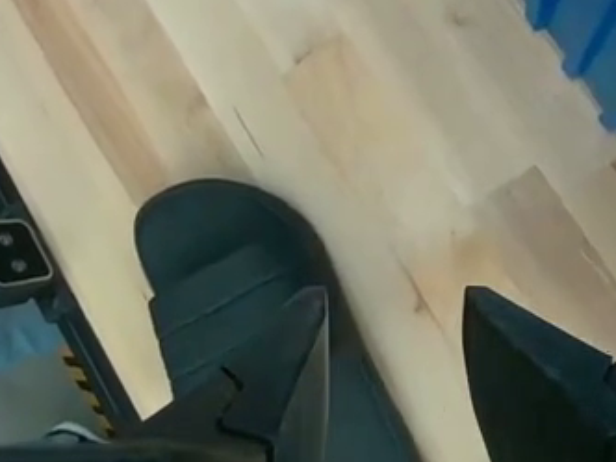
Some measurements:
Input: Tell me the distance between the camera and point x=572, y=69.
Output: 11.2 inches
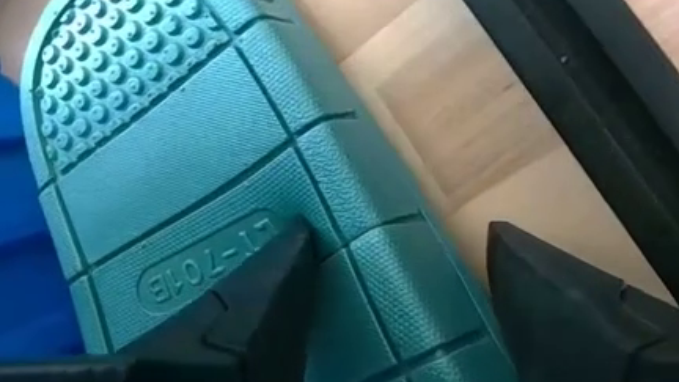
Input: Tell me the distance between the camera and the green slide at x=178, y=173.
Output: 4.5 inches
